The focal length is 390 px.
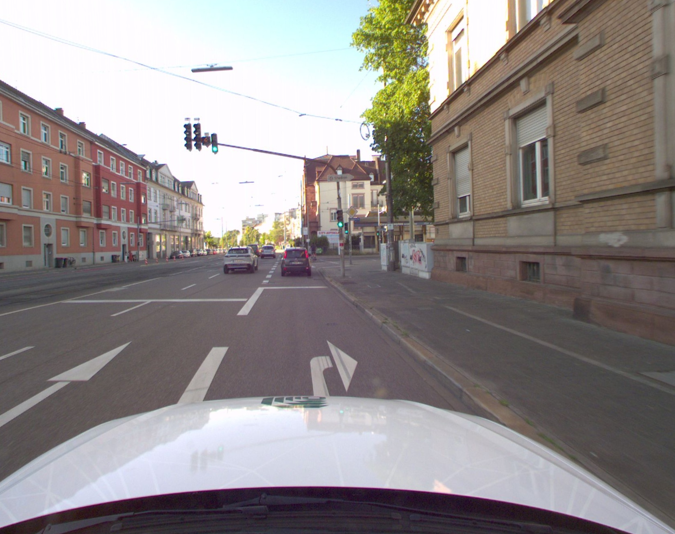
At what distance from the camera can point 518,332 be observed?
6.52 meters

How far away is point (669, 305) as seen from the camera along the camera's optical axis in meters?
5.69

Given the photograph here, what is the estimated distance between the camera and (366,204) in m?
72.8

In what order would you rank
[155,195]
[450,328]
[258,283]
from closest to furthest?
[450,328], [258,283], [155,195]

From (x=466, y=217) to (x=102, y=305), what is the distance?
10872 mm

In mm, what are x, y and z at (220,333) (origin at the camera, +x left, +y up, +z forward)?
(2175, -1189, 7035)

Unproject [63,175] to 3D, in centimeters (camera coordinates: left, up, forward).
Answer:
(2951, 962, 3840)

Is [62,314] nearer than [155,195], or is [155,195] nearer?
[62,314]

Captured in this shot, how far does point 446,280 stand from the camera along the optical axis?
1397 centimetres

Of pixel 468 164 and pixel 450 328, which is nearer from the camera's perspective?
pixel 450 328

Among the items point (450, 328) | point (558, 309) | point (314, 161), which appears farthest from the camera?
point (314, 161)

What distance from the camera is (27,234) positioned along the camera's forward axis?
107 ft

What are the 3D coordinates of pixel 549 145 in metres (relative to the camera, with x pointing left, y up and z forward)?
(-4.27, 2.49, 8.62)

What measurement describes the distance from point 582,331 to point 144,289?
13.9 meters

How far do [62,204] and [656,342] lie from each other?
47215 millimetres

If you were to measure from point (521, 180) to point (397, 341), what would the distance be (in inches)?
237

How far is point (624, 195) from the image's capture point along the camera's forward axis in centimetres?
627

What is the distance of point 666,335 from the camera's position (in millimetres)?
5645

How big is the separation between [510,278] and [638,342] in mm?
4538

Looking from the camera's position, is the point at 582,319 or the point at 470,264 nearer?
the point at 582,319

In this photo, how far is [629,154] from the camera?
6145 millimetres

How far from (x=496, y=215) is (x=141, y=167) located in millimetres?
61854

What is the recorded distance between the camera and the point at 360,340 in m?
6.74
